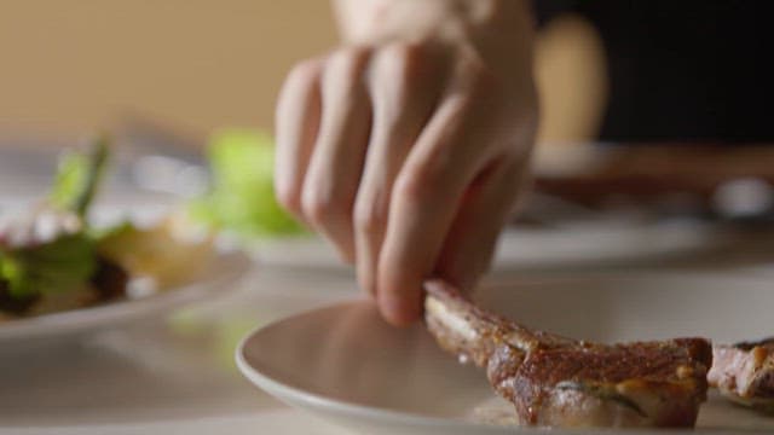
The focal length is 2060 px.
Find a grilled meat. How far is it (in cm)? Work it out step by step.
Pixel: (575, 370)
Edge pixels: (429, 329), (703, 401)
Size in pixels = sqrt((703 - 429)^2 + (401 - 329)^2) = 283 px
Actual size: about 8.9 cm
Distance from the camera = focal length * actual size / size in pixels = 2060 * 8.9 / 283 = 64.8 cm
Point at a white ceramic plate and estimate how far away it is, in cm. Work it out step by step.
Pixel: (537, 247)
Edge pixels: (258, 257), (722, 239)
Size in pixels = sqrt((722 - 258)^2 + (257 - 239)^2) = 464 px
Actual size: about 23.8 cm
Distance from the camera = focal length * actual size / size in pixels = 2060 * 23.8 / 464 = 105.7 cm
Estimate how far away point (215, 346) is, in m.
0.849
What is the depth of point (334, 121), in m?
0.796
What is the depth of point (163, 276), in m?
0.919
